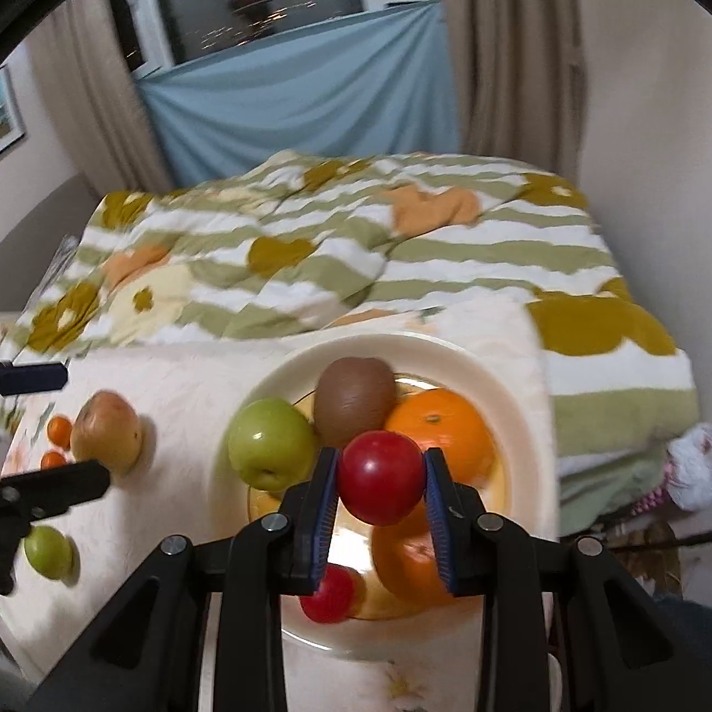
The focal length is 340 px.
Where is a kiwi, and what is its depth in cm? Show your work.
Pixel: (355, 400)
Endpoints: (313, 403), (396, 403)
Span in the image = 396 - 313 = 83 px
True span ~ 4.9 cm
Depth = focal length * true span / span in the image = 340 * 4.9 / 83 = 20.1 cm
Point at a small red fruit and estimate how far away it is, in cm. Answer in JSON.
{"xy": [327, 596], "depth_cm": 13.8}
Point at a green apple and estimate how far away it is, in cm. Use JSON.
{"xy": [271, 441], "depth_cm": 16.8}
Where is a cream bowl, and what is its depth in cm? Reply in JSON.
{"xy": [515, 417], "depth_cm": 18.3}
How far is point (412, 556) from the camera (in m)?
0.13
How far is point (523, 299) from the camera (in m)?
0.45
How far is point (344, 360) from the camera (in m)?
0.21
